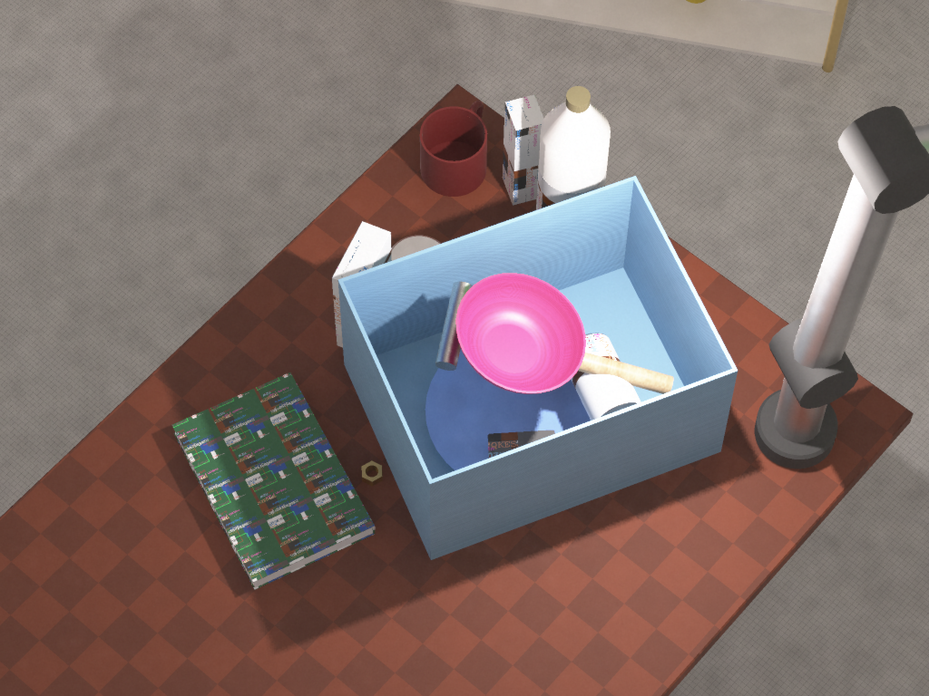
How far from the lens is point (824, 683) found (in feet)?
13.18

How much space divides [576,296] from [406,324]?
240 millimetres

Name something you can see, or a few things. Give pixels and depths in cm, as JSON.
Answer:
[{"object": "bowl", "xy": [520, 333], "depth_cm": 320.1}, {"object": "box", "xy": [522, 148], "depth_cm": 336.5}]

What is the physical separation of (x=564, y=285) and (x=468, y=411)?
0.23m

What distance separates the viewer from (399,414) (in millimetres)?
3084

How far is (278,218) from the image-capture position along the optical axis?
4416 millimetres

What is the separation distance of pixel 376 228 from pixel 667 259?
0.37 metres

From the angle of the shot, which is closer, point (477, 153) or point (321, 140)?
point (477, 153)

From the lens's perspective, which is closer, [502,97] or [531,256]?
[531,256]

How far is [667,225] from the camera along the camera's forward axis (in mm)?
4415

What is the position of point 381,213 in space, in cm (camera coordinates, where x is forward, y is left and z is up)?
(347.7, 11.2, 18.1)

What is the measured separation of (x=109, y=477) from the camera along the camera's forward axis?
10.779 feet

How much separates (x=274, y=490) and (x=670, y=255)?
577 mm

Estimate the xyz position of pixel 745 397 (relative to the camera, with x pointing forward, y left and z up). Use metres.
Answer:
(3.346, -0.363, -0.064)

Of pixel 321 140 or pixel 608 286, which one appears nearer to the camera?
pixel 608 286

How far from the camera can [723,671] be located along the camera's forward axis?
402.5 centimetres

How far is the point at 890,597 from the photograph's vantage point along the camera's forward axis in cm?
408.7

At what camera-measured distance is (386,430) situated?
10.556ft
